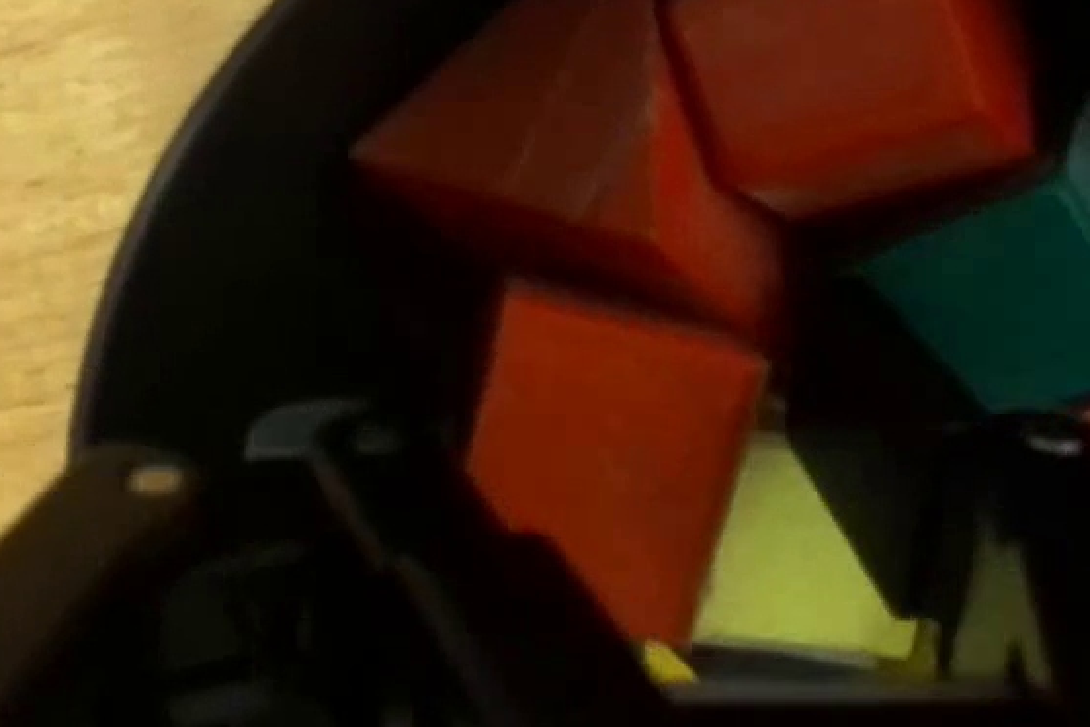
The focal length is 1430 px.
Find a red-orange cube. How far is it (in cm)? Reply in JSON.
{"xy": [624, 430], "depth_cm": 14.7}
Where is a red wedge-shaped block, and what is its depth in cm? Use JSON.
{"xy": [565, 96], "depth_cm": 15.0}
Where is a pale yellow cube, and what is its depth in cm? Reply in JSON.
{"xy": [799, 567], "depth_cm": 16.9}
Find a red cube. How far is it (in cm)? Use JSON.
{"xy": [860, 49], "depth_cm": 14.3}
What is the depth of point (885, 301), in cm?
15.6
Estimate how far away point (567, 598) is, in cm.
9.6
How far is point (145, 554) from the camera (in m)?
0.11
